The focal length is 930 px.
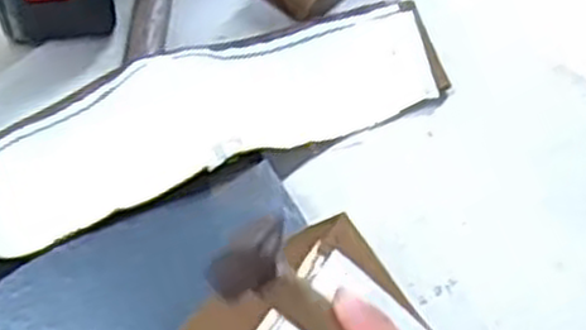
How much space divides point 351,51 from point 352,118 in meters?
0.048

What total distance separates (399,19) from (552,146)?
0.120 m

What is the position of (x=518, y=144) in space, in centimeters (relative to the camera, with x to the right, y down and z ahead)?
(12.9, -1.1, 56.7)

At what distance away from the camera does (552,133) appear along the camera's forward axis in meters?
0.568

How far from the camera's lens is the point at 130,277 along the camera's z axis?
19.33 inches

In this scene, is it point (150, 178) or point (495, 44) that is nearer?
point (150, 178)

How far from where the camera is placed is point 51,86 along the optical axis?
1.886ft

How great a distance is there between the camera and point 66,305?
1.562 feet

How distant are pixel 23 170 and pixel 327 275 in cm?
17.7

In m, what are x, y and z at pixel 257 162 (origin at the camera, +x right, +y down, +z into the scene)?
(-0.021, -0.001, 0.531)

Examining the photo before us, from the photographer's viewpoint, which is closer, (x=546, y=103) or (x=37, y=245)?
(x=37, y=245)

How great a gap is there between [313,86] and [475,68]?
104 mm

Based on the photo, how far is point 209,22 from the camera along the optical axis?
61.8 cm

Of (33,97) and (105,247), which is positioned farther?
(33,97)

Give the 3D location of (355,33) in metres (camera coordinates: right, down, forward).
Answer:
(0.037, -0.081, 0.593)

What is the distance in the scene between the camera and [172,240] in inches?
19.89

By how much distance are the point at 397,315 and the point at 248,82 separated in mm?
164

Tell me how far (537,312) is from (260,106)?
0.188 metres

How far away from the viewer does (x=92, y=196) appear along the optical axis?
502 millimetres

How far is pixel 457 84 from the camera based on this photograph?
1.938ft

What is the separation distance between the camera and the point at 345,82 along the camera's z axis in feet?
1.874
